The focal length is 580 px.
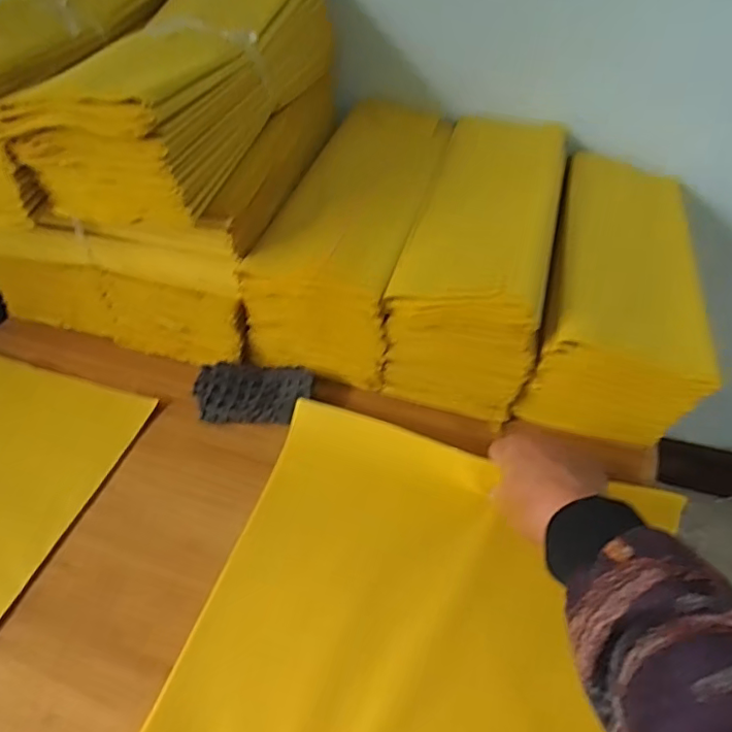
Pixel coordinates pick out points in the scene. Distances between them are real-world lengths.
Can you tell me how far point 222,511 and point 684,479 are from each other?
828 millimetres

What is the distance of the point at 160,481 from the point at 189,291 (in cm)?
17.0

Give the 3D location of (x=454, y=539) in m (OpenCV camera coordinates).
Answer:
(0.066, 0.130, 0.431)

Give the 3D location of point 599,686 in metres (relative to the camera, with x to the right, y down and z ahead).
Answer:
(0.120, 0.164, 0.295)

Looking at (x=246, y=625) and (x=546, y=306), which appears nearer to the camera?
(x=246, y=625)

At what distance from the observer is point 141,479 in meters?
0.48

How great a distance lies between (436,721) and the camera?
359mm

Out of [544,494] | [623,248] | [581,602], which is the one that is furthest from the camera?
[623,248]

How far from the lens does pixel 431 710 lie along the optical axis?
14.28 inches

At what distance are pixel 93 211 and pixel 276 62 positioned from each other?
21.2 centimetres

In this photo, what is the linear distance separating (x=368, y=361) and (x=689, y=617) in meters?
0.32

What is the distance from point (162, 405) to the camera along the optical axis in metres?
0.54

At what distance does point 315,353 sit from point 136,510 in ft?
0.67

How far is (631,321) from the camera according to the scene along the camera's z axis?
466 millimetres

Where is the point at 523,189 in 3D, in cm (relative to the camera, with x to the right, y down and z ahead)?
(14.3, -16.1, 52.5)

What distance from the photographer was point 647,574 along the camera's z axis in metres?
0.28

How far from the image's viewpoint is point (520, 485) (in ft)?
1.34

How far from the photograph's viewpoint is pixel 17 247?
1.787ft

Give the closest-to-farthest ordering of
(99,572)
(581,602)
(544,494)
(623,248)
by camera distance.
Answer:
1. (581,602)
2. (544,494)
3. (99,572)
4. (623,248)

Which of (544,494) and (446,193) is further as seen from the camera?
(446,193)

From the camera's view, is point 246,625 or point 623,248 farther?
point 623,248

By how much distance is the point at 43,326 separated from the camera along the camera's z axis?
0.60m

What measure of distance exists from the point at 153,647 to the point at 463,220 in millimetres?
412
